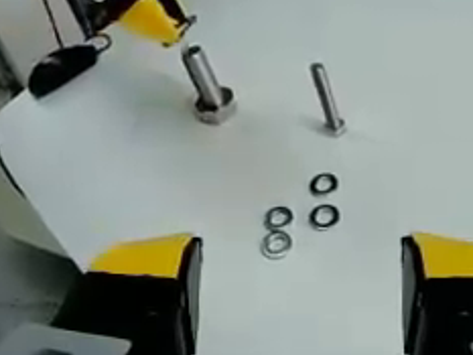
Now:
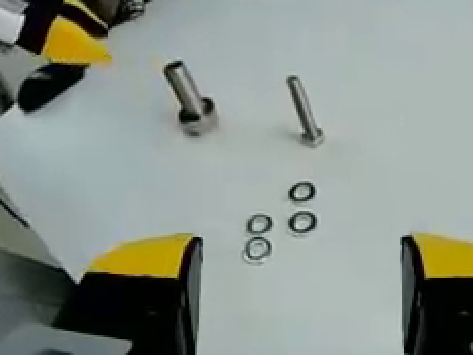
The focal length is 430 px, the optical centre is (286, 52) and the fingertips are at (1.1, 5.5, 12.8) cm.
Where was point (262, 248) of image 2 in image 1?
[282, 243]
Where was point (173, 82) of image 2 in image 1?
[191, 69]
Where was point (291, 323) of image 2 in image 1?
[309, 321]
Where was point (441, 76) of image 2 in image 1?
[466, 67]
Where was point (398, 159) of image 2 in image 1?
[423, 151]
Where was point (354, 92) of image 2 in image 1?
[377, 81]
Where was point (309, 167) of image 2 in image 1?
[332, 158]
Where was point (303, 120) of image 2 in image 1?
[326, 110]
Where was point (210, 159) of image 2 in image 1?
[227, 149]
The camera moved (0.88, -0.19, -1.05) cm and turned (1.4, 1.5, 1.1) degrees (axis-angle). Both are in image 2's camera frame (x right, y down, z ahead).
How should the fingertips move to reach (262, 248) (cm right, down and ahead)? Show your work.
Match in image 1: (282, 243)
Lens distortion: too large to triangulate
Depth by eye ≈ 25.6 cm
Right of the camera ≈ -1.5 cm
Down from the camera ≈ 12.7 cm
From the fingertips = (right, down, depth) − fingertips = (-1.5, 12.7, 25.6) − (1.1, 5.5, 12.8) = (-2.6, 7.2, 12.8) cm
Would closing now pinch that exact spot? no
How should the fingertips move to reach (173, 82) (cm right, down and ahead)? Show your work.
Match in image 1: (191, 69)
Lens distortion: small
Corrected for the turn = (191, 69) rotated by (-1.4, -1.5, -1.1) degrees = (179, 82)
Shift in x = 179 − 173 = 6 px, too small to triangulate
Depth by eye ≈ 35.5 cm
Right of the camera ≈ -9.5 cm
Down from the camera ≈ 2.5 cm
From the fingertips = (right, down, depth) − fingertips = (-9.5, 2.5, 35.5) − (1.1, 5.5, 12.8) = (-10.6, -3.0, 22.7) cm
Would closing now pinch that exact spot? no
